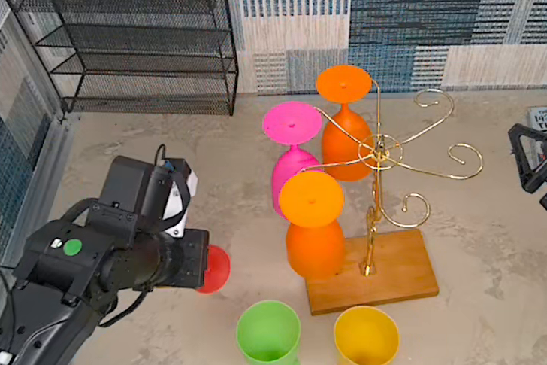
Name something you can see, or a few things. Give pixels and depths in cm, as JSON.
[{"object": "yellow plastic wine glass", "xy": [367, 338], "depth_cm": 79.2}, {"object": "green plastic wine glass", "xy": [269, 332], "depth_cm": 79.3}, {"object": "black wire shelf", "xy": [120, 28], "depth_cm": 112.5}]
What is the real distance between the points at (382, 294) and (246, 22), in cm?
58.2
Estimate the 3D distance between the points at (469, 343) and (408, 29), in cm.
60.9
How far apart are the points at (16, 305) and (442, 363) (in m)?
0.644
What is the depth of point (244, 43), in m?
1.165
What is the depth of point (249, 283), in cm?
95.0
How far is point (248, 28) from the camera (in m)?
1.143
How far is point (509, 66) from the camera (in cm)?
123.3
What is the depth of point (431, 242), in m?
1.000
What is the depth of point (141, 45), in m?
1.165
